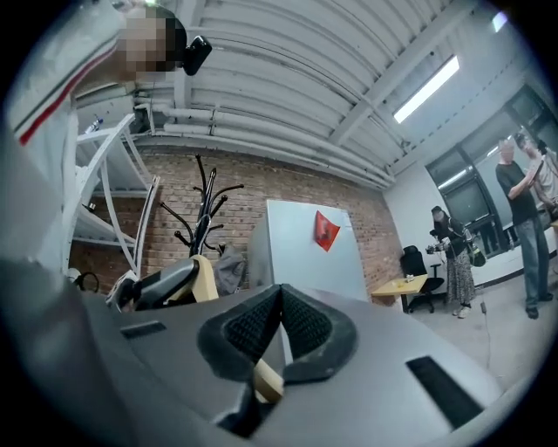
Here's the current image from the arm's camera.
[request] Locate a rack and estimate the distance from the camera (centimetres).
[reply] (203, 213), 54 centimeters
